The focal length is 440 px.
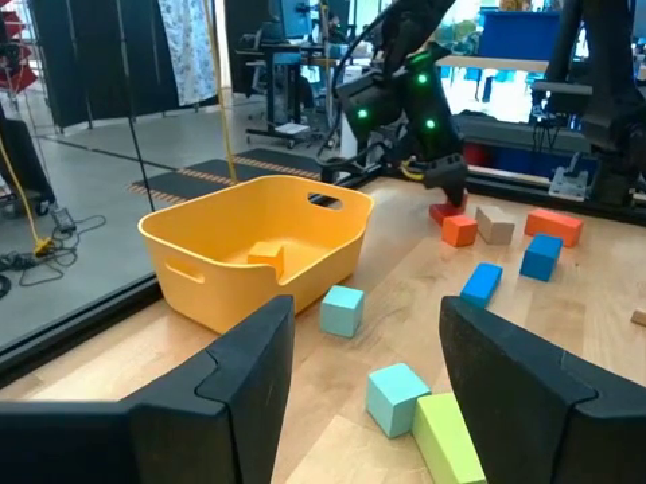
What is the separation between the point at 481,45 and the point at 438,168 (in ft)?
6.346

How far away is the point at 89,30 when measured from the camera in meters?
4.860

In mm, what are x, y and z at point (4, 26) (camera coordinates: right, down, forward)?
(-1729, -1173, 2373)

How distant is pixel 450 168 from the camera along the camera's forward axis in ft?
1.751

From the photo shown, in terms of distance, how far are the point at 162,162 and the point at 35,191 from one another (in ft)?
4.234

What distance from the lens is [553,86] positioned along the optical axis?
40.59 inches

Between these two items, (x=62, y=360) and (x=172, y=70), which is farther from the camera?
(x=172, y=70)

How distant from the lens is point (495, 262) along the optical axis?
499 mm

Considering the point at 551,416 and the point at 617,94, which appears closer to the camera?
the point at 551,416

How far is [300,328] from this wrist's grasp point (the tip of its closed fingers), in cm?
27.5

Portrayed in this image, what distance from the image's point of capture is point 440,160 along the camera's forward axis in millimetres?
557

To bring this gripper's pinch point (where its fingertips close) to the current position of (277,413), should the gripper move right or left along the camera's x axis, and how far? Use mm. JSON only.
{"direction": "left", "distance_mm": 20}

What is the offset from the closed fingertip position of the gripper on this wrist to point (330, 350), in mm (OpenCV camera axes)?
(-5, 67, 242)

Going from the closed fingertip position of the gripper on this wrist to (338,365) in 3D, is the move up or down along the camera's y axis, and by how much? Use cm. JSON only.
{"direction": "down", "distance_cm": 7.5}

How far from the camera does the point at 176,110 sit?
5800 millimetres

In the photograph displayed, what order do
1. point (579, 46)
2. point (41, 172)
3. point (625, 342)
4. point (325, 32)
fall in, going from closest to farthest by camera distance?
1. point (625, 342)
2. point (579, 46)
3. point (41, 172)
4. point (325, 32)

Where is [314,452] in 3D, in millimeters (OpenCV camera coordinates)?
(-5, 129, 265)

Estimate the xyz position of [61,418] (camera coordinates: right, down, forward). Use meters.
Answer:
(-0.021, 0.014, 0.035)

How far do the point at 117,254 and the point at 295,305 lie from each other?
232.8cm

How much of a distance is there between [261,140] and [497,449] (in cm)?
465.9

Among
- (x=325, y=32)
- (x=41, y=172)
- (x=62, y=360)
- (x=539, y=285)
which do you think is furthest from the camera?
(x=325, y=32)

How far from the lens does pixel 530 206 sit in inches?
26.63

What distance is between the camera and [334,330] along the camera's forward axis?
36.9 cm

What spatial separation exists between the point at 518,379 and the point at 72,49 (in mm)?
5865

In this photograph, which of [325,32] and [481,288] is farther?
[325,32]

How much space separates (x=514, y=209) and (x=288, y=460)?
0.549 m

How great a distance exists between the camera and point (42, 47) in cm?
460.8
